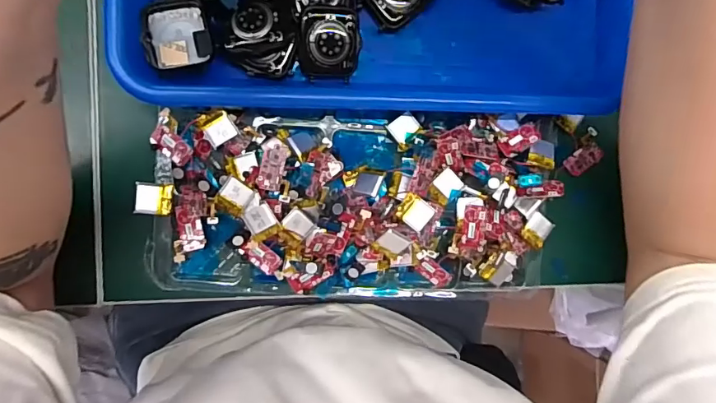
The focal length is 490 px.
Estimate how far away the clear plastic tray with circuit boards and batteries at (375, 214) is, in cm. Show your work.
Edge pixels: (136, 182), (561, 197)
Physical size ~ 28.1 cm
Size in the image = sqrt((561 - 136)**2 + (197 - 182)**2) = 425 px
Depth = focal length * physical size / size in the image = 490 * 28.1 / 425 = 32.4 cm
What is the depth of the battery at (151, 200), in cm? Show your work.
Edge pixels: (135, 197), (172, 197)
Physical size ~ 2.3 cm
Size in the image = 172 - 135 = 37 px
Depth = focal length * physical size / size in the image = 490 * 2.3 / 37 = 30.5 cm
